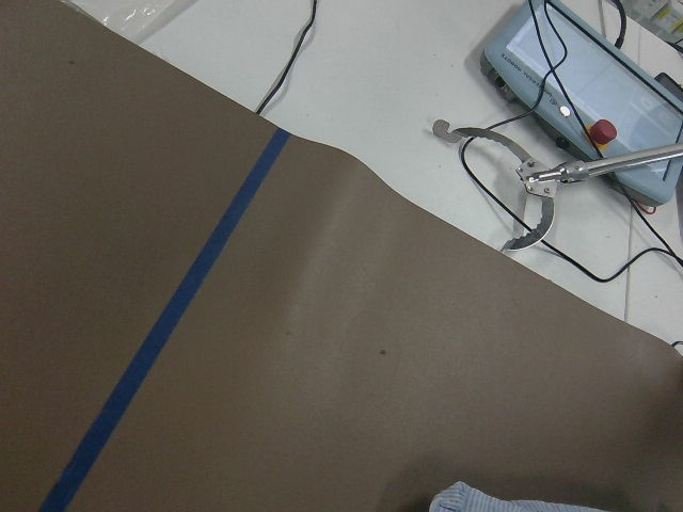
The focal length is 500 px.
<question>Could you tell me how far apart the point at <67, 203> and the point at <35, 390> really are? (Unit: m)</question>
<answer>approx. 0.102 m</answer>
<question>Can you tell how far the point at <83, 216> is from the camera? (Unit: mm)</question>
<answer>approx. 275 mm</answer>
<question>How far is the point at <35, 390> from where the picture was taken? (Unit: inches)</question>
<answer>approx. 9.2 in</answer>
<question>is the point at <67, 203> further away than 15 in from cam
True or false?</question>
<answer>false</answer>
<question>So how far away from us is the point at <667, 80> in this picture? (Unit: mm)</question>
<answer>approx. 756 mm</answer>
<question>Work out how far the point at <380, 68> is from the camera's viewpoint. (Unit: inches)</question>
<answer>approx. 22.5 in</answer>
